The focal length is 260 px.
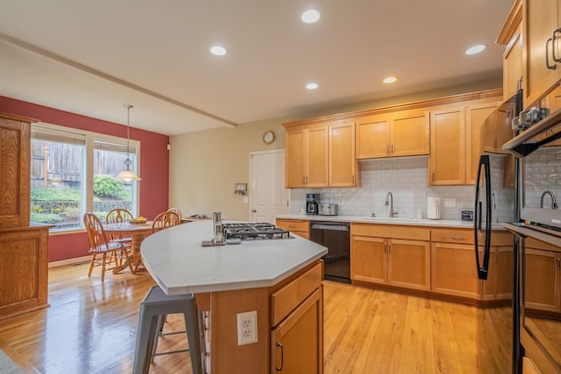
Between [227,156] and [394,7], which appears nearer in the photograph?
[394,7]

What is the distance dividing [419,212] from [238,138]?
11.7 ft

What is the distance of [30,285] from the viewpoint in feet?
8.86

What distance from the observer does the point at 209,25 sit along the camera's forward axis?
2.27m

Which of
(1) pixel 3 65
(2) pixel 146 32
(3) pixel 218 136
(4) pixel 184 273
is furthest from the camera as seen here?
(3) pixel 218 136

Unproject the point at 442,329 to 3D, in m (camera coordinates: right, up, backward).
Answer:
(1.47, -1.30, -2.37)

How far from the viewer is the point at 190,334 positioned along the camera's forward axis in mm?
1303

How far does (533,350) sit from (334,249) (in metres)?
2.60

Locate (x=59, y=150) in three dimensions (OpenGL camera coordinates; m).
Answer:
(-3.82, 0.62, -4.45)

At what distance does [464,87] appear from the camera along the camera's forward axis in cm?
351

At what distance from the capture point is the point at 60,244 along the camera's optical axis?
436 cm

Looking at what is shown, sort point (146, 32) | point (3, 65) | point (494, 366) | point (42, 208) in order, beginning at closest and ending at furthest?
point (494, 366) → point (146, 32) → point (3, 65) → point (42, 208)

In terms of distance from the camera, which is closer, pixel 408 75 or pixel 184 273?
pixel 184 273

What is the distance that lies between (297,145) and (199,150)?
265 centimetres

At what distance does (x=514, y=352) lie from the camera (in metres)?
1.30

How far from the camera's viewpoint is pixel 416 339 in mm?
2206

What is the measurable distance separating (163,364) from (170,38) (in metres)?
2.75

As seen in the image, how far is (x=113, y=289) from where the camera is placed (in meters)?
3.33

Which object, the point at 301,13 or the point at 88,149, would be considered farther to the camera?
the point at 88,149

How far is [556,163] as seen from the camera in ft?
3.16

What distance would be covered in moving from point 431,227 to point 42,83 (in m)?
5.21

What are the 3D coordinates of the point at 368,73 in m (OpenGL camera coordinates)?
(1.05, 1.36, -3.20)

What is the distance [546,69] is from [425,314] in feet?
7.94
